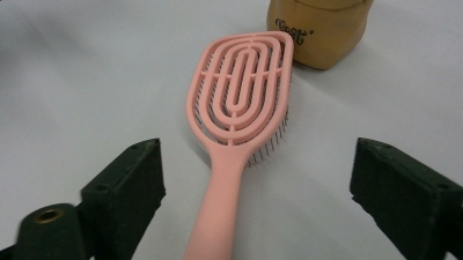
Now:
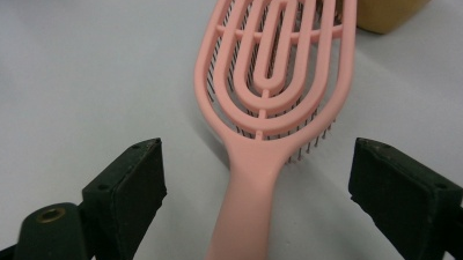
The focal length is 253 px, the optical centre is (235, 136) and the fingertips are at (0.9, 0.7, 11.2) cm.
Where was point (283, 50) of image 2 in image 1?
[245, 85]
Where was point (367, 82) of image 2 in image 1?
[313, 104]
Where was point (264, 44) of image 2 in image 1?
[233, 82]
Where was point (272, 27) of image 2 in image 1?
[238, 70]
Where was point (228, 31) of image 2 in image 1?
[209, 75]
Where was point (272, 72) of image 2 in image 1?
[238, 100]
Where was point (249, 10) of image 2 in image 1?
[223, 61]
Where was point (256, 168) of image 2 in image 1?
[227, 166]
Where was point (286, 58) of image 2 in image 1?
[247, 91]
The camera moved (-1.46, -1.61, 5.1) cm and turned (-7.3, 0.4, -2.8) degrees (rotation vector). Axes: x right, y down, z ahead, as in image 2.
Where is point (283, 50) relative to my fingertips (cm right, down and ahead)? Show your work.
Same point in image 1: (245, 85)
Lens distortion: small
With the camera's turn undone = (245, 85) rotated by (7.3, -0.4, 2.8) degrees = (247, 51)
Parallax in x = 247 - 283 = -36 px
Pixels from centre = 247 - 235 = 12 px
Depth = (focal length * move right - pixels from centre * move ahead) / parallax = (253 * (-1.46) - 12 * 5.1) / (-36) = (-369.38 - 61.2) / (-36) = -430.58 / (-36) = 12.0 cm
Right of the camera = (x - centre x) * depth / focal length = (283 - 235) * 12.0 / 253 = 2.3 cm
Down from the camera = (y - centre y) * depth / focal length = (50 - 136) * 12.0 / 253 = -4.1 cm
Offset = (right, down, depth) - fingertips = (2.3, -4.1, 12.0) - (0.9, 0.7, 11.2) = (1.4, -4.8, 0.8) cm
Between the fingers? no
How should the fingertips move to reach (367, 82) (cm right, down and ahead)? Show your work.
Same point in image 1: (313, 104)
Lens distortion: small
With the camera's turn undone = (313, 104) rotated by (7.3, -0.4, 2.8) degrees = (315, 75)
Parallax in x = 315 - 367 = -52 px
Pixels from centre = 315 - 235 = 80 px
Depth = (focal length * move right - pixels from centre * move ahead) / parallax = (253 * (-1.46) - 80 * 5.1) / (-52) = (-369.38 - 408) / (-52) = -777.38 / (-52) = 14.9 cm
Right of the camera = (x - centre x) * depth / focal length = (367 - 235) * 14.9 / 253 = 7.8 cm
Down from the camera = (y - centre y) * depth / focal length = (82 - 136) * 14.9 / 253 = -3.2 cm
Offset = (right, down, depth) - fingertips = (7.8, -3.2, 14.9) - (0.9, 0.7, 11.2) = (6.9, -3.9, 3.7) cm
Between the fingers? no
